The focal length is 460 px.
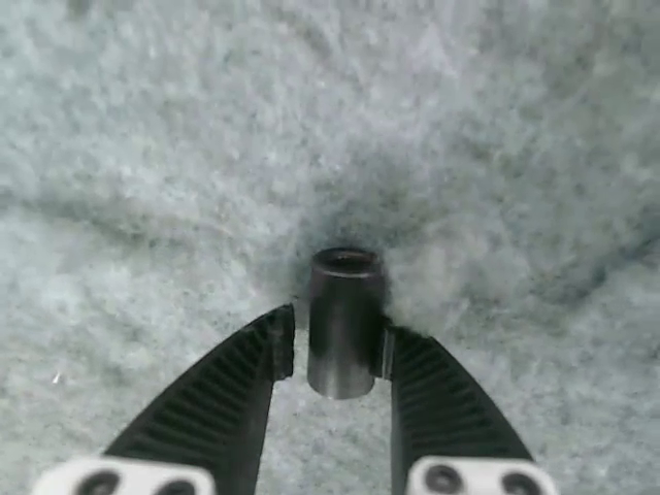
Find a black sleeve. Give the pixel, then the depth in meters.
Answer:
(343, 322), 0.112 meters

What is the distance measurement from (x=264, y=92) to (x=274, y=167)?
0.018 m

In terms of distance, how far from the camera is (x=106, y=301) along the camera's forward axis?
127mm

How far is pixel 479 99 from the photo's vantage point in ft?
0.355

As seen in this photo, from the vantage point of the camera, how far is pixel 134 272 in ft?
0.408

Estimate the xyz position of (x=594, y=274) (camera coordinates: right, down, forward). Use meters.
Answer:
(0.067, 0.007, 0.123)

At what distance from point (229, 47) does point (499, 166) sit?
0.227ft

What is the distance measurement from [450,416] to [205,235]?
7.3 cm

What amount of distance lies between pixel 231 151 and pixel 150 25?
0.105 feet

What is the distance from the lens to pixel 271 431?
14.2 centimetres

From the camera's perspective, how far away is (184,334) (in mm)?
131

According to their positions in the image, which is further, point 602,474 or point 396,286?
point 602,474

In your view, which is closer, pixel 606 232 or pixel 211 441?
pixel 211 441

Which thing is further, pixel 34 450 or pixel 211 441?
pixel 34 450

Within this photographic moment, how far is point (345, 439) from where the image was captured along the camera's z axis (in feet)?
0.468

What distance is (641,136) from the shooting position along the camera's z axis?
111 mm

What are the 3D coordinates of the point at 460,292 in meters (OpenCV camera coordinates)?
(0.032, 0.012, 0.125)

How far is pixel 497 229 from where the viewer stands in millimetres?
119
